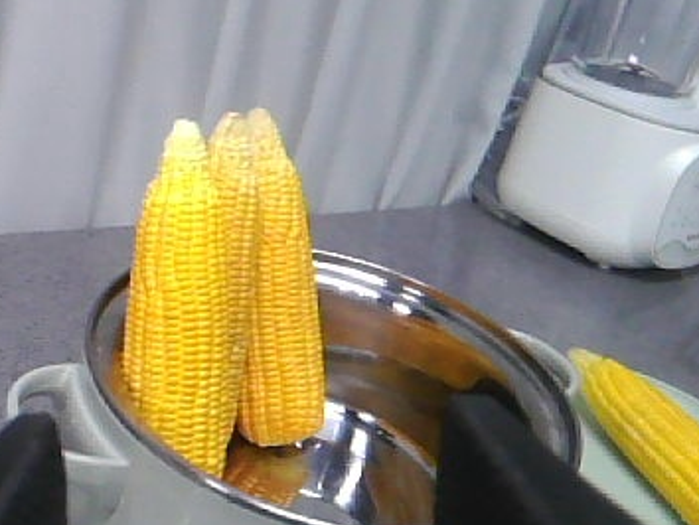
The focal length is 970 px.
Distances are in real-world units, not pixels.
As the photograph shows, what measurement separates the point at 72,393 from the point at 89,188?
415 millimetres

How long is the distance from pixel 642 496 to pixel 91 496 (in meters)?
0.414

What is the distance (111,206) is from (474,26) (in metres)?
0.408

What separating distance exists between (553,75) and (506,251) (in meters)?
0.190

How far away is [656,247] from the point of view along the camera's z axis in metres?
0.994

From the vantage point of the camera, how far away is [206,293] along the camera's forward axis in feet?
1.432

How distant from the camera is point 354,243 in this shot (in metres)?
0.958

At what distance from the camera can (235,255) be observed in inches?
18.86

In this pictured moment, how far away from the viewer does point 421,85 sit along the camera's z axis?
0.991 m

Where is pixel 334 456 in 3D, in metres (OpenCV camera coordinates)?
(-0.009, 0.112, 0.560)

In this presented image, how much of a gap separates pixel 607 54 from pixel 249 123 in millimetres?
661

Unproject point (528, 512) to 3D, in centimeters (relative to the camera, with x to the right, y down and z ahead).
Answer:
(1.6, 2.3, 9.2)

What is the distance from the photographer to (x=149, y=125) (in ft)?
2.726

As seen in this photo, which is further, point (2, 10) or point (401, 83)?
point (401, 83)

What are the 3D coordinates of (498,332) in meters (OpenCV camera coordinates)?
(0.081, 0.039, 0.549)

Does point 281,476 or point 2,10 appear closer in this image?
point 281,476

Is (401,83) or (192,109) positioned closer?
(192,109)

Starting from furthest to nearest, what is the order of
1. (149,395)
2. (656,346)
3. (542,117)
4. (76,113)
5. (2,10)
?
(542,117) → (656,346) → (76,113) → (2,10) → (149,395)

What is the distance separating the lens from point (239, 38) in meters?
0.821

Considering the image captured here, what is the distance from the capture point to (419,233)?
103.0 centimetres

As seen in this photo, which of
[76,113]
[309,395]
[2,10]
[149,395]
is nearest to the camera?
[149,395]

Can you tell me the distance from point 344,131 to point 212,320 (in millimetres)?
554

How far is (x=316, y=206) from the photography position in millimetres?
988
